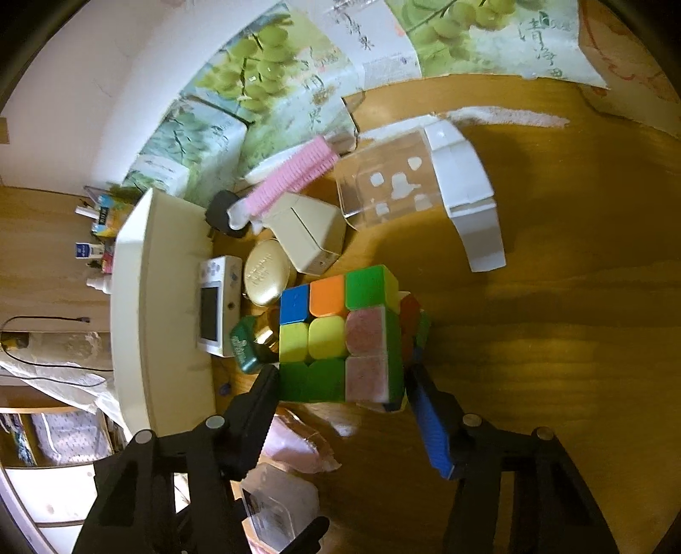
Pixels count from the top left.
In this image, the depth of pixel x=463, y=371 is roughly 0.132 metres.
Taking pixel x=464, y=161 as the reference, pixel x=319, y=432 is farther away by 0.096 metres.
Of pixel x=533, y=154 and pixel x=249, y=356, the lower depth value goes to pixel x=533, y=154.
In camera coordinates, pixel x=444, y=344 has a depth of 0.138 metres.
